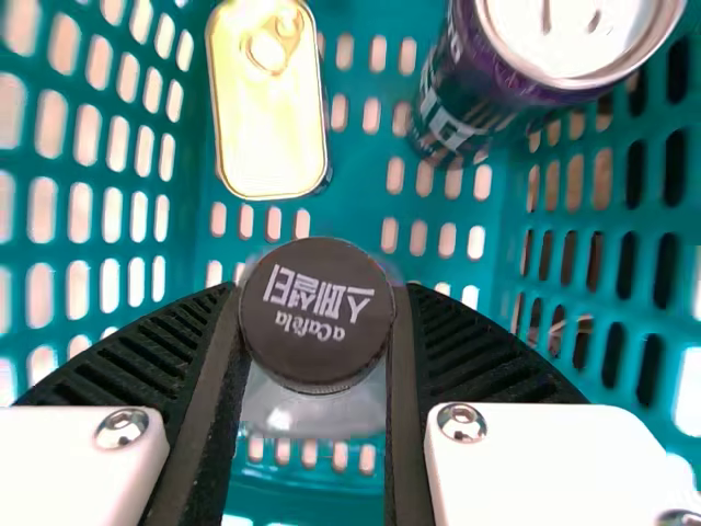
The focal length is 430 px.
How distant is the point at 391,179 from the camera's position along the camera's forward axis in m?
0.266

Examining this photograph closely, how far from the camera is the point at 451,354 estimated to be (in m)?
0.094

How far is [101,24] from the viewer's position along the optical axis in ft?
0.597

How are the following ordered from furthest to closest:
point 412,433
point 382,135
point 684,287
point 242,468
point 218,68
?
point 242,468 → point 382,135 → point 218,68 → point 684,287 → point 412,433

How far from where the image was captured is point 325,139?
0.216m

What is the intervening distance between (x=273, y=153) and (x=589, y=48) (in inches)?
5.72

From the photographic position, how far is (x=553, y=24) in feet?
0.370

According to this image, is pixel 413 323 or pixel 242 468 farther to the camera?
pixel 242 468

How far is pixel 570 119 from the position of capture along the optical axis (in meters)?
0.197

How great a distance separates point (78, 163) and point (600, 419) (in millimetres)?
202

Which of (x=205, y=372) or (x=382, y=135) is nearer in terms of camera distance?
(x=205, y=372)

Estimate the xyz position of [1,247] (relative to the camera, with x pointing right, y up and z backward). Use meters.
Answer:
(-0.124, 0.003, -0.150)

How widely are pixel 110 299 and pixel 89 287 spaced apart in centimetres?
1.5

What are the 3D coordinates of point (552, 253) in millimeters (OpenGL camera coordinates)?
(98, 1, -205)

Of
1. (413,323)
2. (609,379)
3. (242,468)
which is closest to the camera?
(413,323)

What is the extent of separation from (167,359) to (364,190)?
7.62 inches

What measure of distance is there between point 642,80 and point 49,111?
8.77 inches

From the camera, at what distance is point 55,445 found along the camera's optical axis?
2.46 inches

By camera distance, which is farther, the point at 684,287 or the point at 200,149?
the point at 200,149

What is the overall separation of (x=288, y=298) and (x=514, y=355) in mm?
54

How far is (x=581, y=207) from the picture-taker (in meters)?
0.186

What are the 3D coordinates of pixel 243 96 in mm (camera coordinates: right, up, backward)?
(-54, 80, -214)

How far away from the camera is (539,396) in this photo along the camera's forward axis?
8.2 cm
